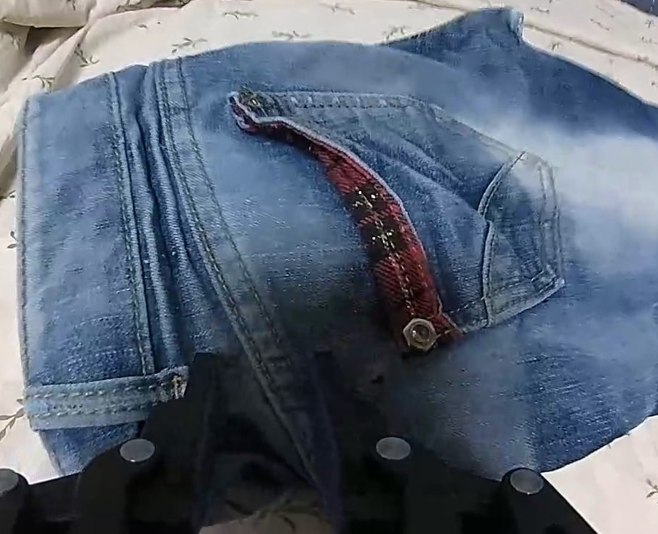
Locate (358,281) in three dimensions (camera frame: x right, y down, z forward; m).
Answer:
(0.009, 0.004, 0.133)

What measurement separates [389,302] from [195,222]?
0.211ft

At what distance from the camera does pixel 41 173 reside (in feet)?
0.44

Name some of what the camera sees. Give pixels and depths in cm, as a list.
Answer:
- folded jeans (407, 261): 13.5 cm

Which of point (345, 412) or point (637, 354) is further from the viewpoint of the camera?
point (637, 354)

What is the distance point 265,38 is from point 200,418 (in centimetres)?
25.2

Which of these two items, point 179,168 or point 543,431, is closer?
point 543,431

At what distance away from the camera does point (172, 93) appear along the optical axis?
0.508 ft

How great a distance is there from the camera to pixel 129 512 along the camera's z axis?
5.9 cm

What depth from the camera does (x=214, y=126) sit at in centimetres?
15.1

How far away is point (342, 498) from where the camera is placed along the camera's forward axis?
0.07 meters

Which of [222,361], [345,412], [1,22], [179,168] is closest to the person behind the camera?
[345,412]

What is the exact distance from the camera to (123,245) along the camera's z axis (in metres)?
0.13

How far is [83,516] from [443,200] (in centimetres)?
14.1

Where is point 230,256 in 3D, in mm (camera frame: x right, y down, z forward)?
(-29, -3, 130)

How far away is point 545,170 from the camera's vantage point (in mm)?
194

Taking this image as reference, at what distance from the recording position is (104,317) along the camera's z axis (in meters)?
0.12

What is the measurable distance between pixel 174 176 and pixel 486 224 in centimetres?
11.1
